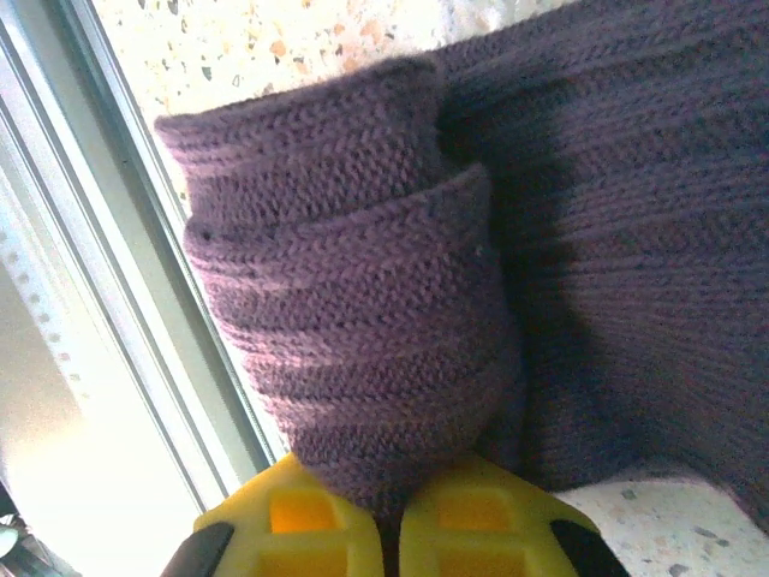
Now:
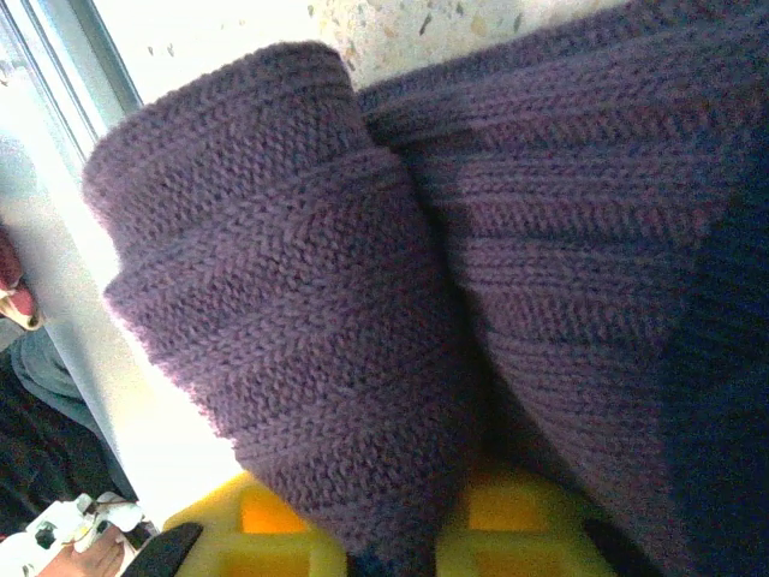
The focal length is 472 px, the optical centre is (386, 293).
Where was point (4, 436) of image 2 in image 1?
out of view
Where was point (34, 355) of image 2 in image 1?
out of view
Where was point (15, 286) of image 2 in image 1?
out of view
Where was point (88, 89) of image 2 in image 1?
[29, 35]
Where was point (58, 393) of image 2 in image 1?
out of view
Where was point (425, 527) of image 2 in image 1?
on the gripper
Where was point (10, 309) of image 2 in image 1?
out of view
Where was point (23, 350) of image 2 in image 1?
out of view
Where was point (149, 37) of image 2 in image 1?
out of view
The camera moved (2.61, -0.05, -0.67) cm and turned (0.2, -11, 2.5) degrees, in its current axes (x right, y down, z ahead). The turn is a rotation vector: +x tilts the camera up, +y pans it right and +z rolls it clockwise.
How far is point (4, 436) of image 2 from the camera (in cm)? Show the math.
Match in image 1: out of view, so can't triangulate
Estimated depth ≈ 74.5 cm
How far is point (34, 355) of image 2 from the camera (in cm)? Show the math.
Match in image 1: out of view, so can't triangulate
Estimated depth ≈ 75.2 cm
